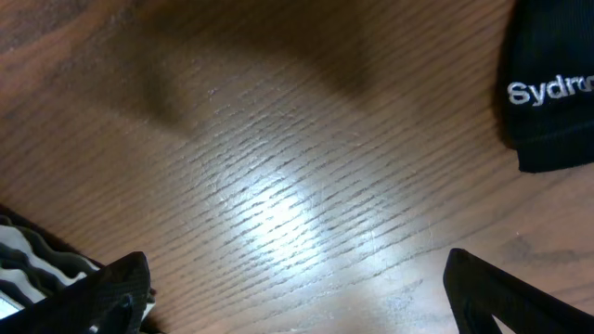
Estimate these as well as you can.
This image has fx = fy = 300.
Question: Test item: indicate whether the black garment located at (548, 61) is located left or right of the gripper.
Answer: Right.

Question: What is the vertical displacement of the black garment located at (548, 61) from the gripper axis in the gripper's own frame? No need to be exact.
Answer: 60 mm up.

